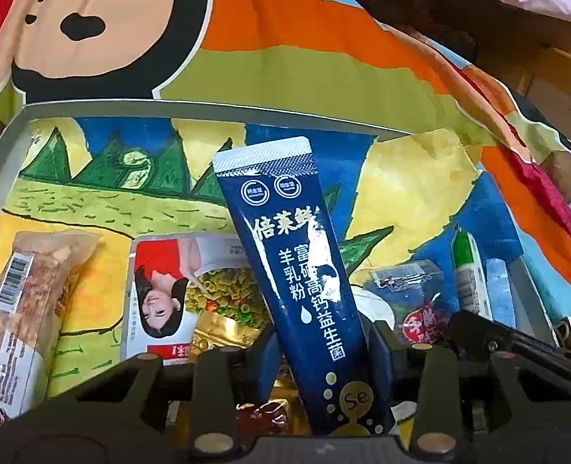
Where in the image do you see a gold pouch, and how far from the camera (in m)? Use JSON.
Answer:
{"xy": [220, 331], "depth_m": 0.171}

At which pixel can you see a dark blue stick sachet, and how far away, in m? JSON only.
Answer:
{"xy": [298, 274], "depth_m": 0.149}

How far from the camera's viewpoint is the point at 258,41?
29.9cm

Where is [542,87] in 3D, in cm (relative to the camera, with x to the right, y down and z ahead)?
(37.6, -22.2, 43.7)

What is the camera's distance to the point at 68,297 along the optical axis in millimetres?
175

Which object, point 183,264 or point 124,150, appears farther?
point 124,150

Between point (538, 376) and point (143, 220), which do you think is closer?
point (538, 376)

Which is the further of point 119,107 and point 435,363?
point 119,107

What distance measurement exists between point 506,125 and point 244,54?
10.74 inches

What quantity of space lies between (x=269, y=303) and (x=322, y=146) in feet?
0.538

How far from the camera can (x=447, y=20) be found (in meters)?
0.590

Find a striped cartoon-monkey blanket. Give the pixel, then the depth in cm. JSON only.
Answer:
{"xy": [118, 5], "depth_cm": 28.1}

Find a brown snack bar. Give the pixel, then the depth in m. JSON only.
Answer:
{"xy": [17, 311], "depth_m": 0.145}

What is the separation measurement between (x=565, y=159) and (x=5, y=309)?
1.538 feet

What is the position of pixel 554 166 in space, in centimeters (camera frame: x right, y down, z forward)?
(27.2, -7.0, 31.1)

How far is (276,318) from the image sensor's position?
145mm

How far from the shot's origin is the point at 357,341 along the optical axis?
14.8 centimetres

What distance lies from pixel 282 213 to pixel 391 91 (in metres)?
0.223

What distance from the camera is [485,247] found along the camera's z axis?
238mm

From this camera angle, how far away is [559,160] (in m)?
0.312

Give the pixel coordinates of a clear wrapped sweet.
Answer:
(410, 295)

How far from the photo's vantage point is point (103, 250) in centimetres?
20.7
